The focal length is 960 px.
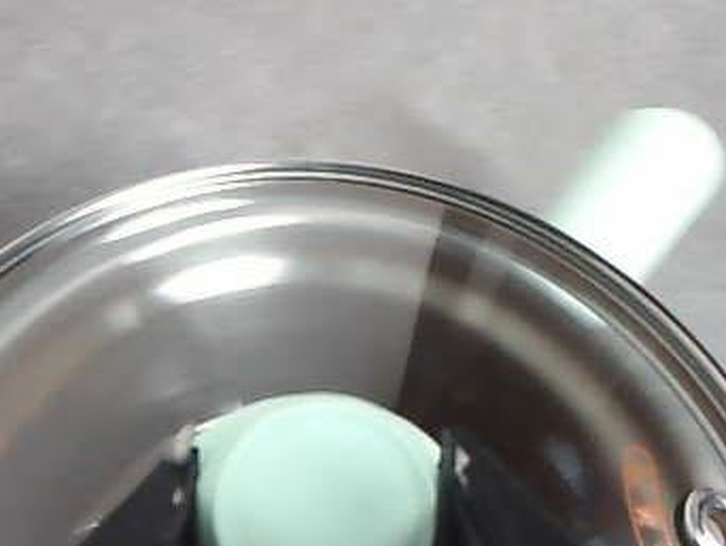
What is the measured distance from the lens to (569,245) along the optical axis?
0.18m

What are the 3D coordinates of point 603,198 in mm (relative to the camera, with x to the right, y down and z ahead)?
(61, -19, 248)

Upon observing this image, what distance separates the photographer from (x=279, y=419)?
11.6cm

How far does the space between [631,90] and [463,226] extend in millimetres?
257

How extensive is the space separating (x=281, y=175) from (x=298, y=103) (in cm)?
21.3

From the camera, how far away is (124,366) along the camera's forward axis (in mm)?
178

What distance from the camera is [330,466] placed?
4.48 inches

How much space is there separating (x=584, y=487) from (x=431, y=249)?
0.05 m

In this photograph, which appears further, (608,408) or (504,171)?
(504,171)

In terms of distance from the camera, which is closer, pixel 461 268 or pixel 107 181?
pixel 461 268

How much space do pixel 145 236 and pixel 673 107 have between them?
0.30m

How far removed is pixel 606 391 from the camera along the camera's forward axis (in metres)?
0.17

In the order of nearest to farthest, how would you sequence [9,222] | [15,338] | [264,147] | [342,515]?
[342,515] < [15,338] < [9,222] < [264,147]

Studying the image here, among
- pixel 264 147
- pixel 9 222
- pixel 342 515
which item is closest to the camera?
pixel 342 515

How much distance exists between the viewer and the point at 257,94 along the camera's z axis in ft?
1.28

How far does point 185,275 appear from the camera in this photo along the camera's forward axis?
0.18m

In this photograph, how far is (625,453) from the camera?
6.73 inches

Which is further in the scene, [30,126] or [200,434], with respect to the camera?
[30,126]

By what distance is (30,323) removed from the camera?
0.17 meters

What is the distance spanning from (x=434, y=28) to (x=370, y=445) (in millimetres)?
328

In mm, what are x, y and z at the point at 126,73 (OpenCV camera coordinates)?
(-96, -81, 385)

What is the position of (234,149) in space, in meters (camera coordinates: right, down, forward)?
(-0.051, -0.049, 0.376)
